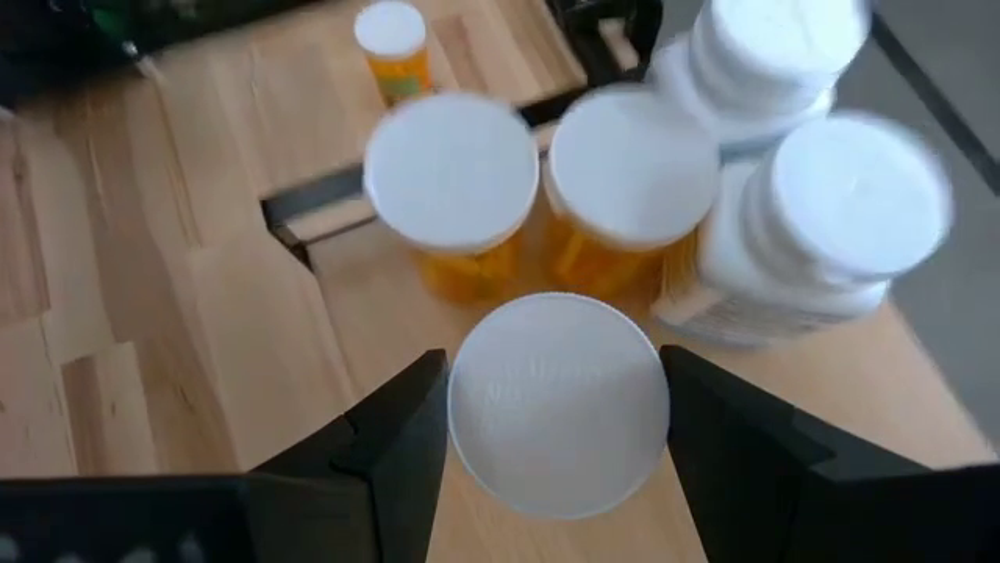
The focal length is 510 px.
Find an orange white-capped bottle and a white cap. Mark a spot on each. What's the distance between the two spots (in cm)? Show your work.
Orange white-capped bottle: pixel (391, 28), depth ~ 31.4 cm
White cap: pixel (557, 385), depth ~ 9.8 cm
Gap across the image ~ 19.5 cm
Depth gap = 31.4 - 9.8 = 21.6 cm
Straight-line distance = sqrt(gap across the image**2 + depth gap**2) = sqrt(19.5**2 + 21.6**2) = 29.1 cm
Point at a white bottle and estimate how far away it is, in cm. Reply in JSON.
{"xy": [828, 219], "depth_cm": 11.0}
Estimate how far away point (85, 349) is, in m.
0.315
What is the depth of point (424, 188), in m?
0.127
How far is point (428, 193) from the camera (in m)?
0.127
